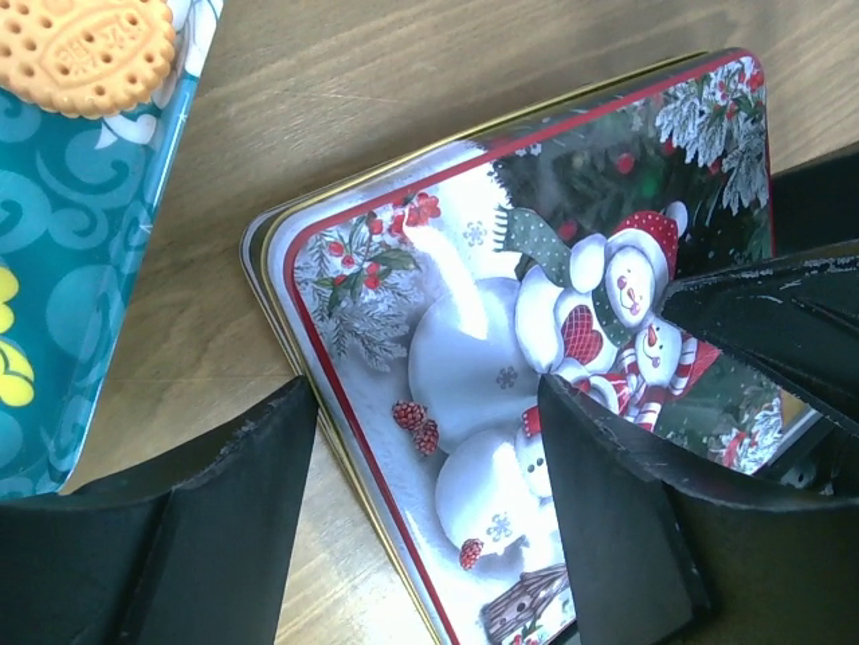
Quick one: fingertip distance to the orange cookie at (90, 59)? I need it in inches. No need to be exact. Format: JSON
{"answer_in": 5}
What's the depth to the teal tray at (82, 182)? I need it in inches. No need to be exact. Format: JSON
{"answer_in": 6}
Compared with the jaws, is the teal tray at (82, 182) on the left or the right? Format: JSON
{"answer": "left"}
